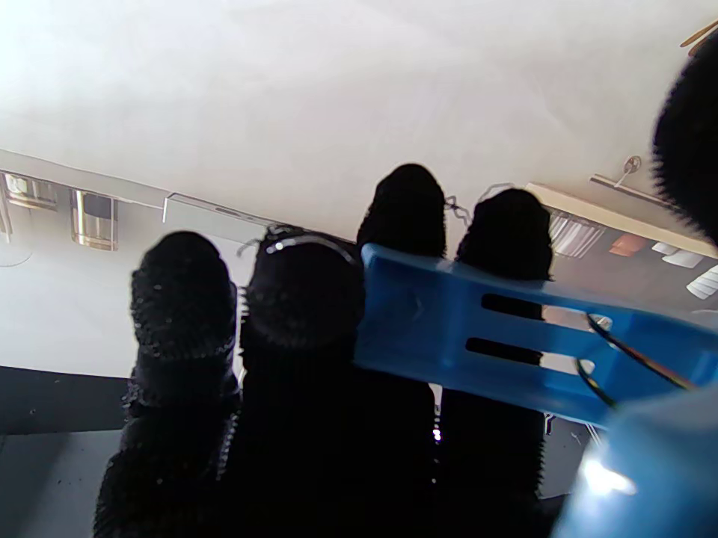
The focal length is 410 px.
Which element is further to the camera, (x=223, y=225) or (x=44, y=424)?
(x=44, y=424)

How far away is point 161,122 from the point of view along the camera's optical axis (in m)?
0.588

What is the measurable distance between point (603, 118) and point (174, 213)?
0.696 meters

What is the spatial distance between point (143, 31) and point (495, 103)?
478mm

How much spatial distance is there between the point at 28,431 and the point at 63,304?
6.106 feet

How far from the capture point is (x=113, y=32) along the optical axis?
50.9 centimetres

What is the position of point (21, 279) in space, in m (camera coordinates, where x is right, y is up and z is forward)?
(-0.603, -0.019, 0.749)

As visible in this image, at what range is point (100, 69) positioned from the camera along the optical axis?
0.536 m

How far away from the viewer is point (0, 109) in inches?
21.87

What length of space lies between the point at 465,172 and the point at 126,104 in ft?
1.655

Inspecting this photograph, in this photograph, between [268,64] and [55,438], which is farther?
[55,438]

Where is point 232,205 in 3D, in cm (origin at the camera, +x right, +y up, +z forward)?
(-20.7, 10.5, 68.4)

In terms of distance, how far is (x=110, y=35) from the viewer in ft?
1.677

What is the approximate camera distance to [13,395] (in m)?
1.945

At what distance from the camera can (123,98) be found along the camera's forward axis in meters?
0.562

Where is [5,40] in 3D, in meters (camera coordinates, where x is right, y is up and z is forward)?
(-0.428, 0.278, 0.503)

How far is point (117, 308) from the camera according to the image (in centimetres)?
81.3

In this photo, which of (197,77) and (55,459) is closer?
(197,77)

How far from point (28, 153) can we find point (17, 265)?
238mm

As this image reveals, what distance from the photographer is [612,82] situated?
583 mm

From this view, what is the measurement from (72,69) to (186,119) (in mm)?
142

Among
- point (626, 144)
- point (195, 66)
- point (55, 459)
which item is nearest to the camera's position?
point (195, 66)

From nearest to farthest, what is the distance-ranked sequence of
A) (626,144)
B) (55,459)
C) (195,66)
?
(195,66)
(626,144)
(55,459)
